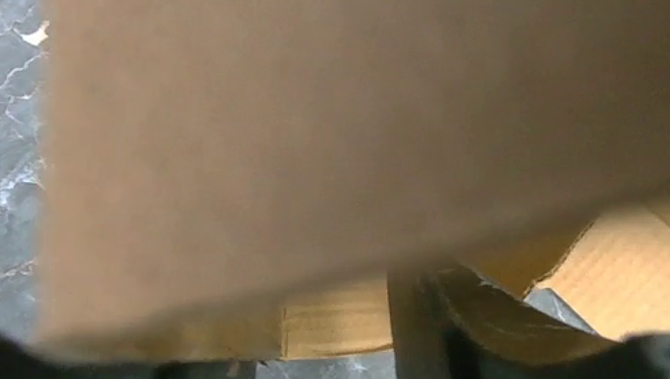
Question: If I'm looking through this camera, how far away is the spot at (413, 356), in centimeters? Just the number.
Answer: 10.3

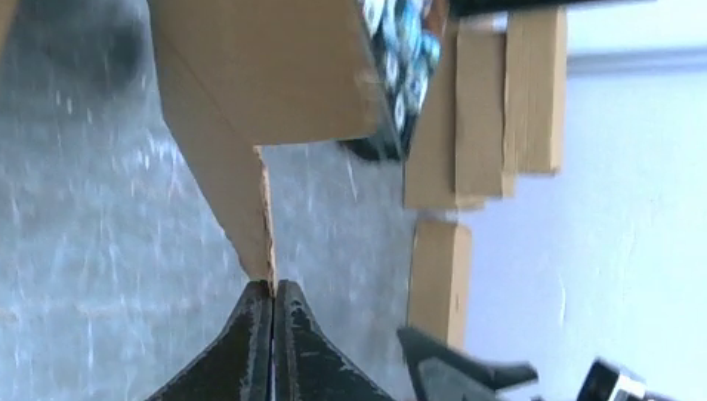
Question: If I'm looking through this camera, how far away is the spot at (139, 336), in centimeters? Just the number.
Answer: 33.8

